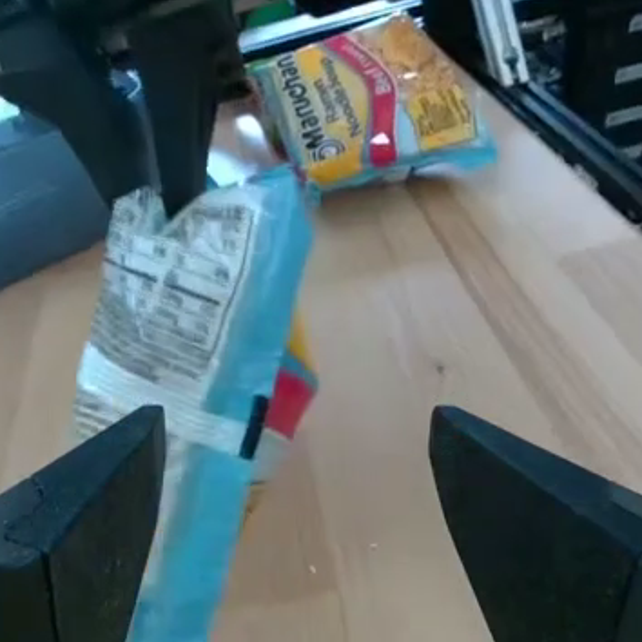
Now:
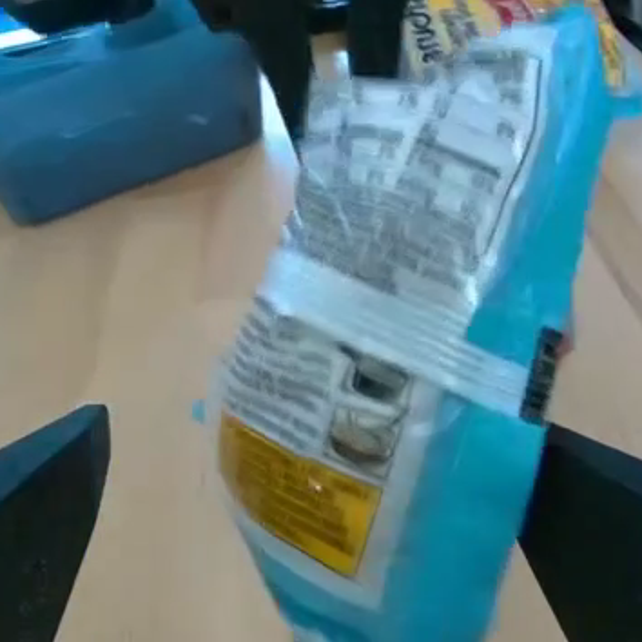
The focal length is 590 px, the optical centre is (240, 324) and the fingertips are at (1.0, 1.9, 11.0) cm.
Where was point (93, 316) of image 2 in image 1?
[9, 396]
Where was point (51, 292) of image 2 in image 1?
out of view
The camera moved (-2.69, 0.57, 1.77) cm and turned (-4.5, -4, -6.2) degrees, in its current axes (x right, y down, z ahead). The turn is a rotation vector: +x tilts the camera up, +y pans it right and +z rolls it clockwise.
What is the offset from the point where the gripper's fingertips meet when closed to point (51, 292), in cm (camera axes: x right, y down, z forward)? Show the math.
In image 1: out of view, so can't triangulate
Estimated depth ≈ 32.4 cm
Right of the camera = (x − centre x) × depth ÷ focal length = (51 − 240) × 32.4 ÷ 590 = -10.4 cm
Down from the camera = (y − centre y) × depth ÷ focal length = (292 − 324) × 32.4 ÷ 590 = -1.8 cm
From the fingertips = (right, down, depth) − fingertips = (-10.4, -1.8, 32.4) − (1.0, 1.9, 11.0) = (-11.4, -3.7, 21.4) cm
Between the fingers? no
